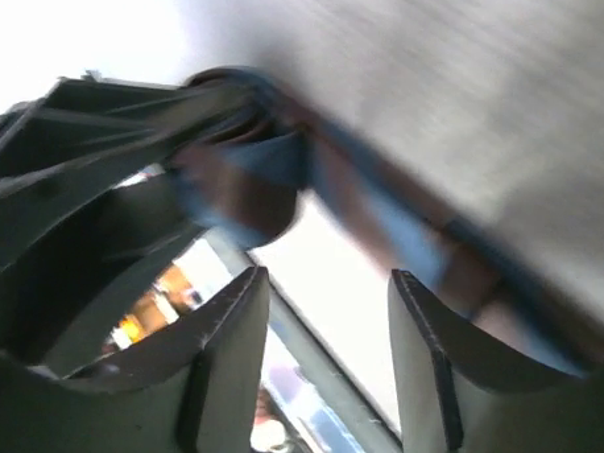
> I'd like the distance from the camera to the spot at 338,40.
14.5 cm
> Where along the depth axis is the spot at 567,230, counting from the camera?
11.0 cm
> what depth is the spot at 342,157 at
17.4 cm
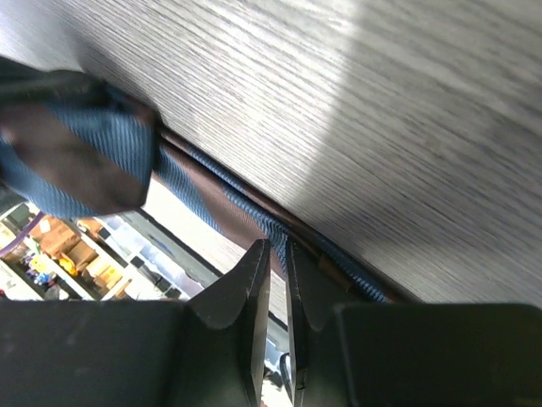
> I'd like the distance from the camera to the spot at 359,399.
3.3 cm
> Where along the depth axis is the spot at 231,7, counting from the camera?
7.6 cm
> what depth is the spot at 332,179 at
10.0 cm
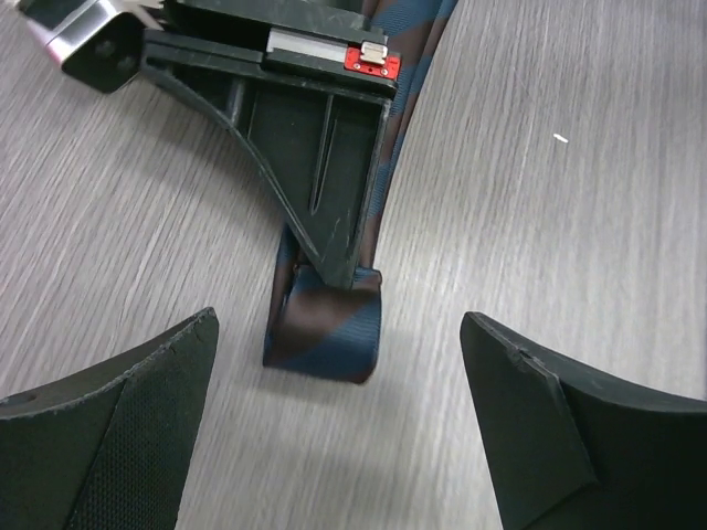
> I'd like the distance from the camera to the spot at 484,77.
25.3 cm
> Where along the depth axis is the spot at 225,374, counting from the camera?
18.9 cm
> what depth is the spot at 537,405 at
9.5 cm
